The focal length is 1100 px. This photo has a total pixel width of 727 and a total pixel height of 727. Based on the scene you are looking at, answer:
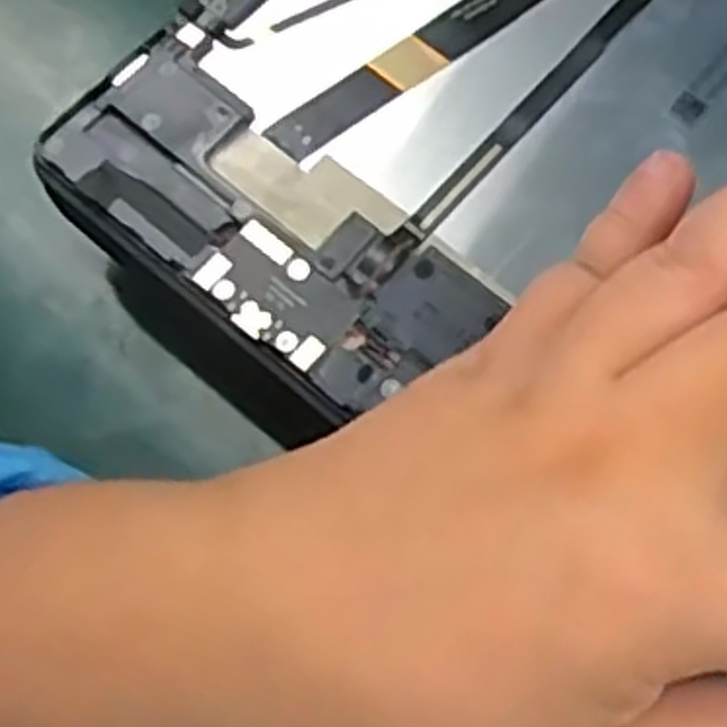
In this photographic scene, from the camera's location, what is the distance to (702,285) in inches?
7.24

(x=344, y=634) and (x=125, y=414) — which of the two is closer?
(x=344, y=634)

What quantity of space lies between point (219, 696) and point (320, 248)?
108mm

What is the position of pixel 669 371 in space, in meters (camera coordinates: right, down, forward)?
(0.051, 0.001, 0.179)

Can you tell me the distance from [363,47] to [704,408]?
0.149 m

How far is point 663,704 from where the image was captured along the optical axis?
0.181 metres

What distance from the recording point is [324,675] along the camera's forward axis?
183 millimetres

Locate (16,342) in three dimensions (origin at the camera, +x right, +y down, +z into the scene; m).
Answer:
(-0.094, -0.006, 0.313)

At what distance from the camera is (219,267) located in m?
0.259

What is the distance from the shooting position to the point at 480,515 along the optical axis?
0.585ft

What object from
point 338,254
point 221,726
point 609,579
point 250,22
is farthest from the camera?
point 250,22

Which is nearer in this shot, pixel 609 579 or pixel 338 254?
pixel 609 579

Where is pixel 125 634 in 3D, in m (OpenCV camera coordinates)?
(-0.040, 0.046, 0.198)

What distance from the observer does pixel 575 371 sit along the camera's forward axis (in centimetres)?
18.8

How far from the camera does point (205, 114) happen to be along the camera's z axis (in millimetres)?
271

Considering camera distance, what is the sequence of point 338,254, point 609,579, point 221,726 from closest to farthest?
1. point 609,579
2. point 221,726
3. point 338,254

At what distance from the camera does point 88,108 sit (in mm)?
273

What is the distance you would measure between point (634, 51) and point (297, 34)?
0.088m

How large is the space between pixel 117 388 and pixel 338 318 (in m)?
0.082

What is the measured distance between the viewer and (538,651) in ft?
0.562

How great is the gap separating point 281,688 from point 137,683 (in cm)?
2.7

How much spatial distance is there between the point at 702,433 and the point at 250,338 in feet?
0.377

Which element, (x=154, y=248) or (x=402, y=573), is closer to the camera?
(x=402, y=573)
